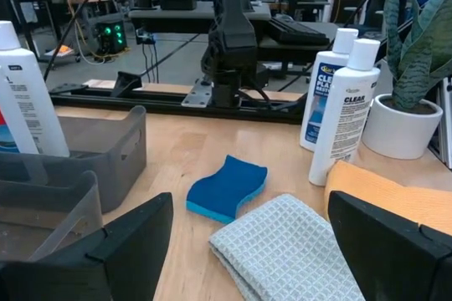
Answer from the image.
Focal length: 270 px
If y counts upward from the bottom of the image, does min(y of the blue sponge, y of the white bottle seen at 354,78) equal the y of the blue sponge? Yes.
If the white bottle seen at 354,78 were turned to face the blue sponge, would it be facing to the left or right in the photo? Left.
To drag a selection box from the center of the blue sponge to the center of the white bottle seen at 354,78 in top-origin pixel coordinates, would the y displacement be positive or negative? Negative.
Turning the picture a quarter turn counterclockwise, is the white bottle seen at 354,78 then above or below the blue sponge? Above.
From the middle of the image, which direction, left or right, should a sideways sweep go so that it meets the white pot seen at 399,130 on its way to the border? Right.
